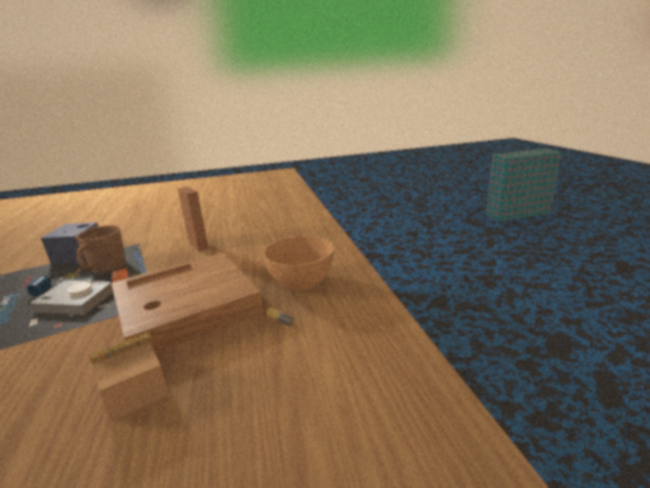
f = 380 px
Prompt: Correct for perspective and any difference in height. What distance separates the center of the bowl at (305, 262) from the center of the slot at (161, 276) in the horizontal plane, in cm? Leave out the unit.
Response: 25

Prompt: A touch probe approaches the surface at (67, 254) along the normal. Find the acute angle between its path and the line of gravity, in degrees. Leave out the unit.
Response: 90

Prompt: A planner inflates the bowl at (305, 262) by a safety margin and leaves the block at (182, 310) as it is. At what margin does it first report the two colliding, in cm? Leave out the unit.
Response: 4

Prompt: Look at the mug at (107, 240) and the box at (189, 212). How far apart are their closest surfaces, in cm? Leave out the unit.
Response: 14

